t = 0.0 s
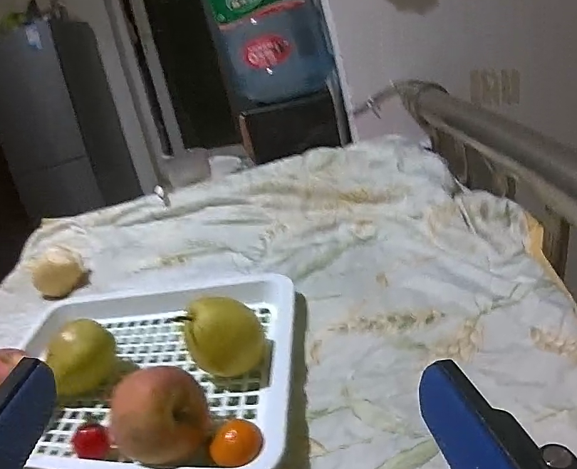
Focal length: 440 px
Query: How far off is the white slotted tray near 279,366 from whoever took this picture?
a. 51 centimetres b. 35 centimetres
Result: b
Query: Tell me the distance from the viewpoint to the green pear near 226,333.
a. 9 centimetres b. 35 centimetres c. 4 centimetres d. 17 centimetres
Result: b
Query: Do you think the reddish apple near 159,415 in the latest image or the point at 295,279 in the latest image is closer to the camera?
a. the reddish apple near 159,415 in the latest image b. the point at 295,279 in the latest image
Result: a
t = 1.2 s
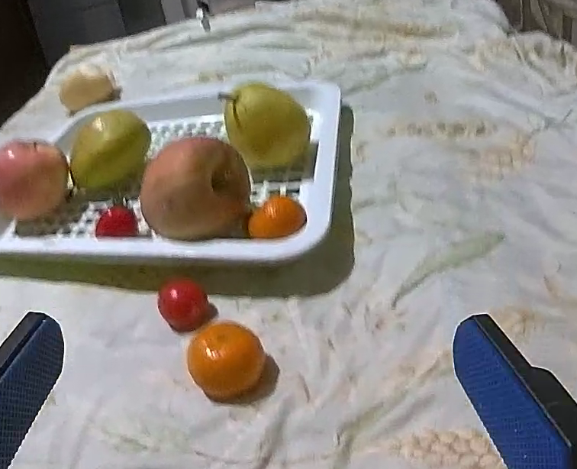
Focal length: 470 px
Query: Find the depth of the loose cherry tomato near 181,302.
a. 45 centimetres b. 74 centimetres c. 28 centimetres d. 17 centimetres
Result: c
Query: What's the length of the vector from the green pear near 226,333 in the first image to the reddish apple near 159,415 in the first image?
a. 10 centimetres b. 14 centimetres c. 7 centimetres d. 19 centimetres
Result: a
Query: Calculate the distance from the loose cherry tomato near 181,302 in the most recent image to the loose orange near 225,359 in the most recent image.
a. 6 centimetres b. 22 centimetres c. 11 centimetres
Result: a
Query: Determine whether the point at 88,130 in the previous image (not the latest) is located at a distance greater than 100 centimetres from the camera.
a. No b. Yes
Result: b
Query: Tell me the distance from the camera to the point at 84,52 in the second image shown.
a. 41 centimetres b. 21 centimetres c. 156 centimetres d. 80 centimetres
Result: d
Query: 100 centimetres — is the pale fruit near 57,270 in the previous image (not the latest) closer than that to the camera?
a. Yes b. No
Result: a
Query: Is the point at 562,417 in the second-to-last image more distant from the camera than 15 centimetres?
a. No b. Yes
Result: b
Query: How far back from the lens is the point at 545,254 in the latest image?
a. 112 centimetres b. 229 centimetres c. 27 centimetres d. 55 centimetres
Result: c
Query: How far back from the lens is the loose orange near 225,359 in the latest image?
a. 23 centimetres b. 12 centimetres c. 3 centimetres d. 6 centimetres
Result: a
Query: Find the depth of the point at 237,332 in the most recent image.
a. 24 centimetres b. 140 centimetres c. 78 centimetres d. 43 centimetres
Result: a
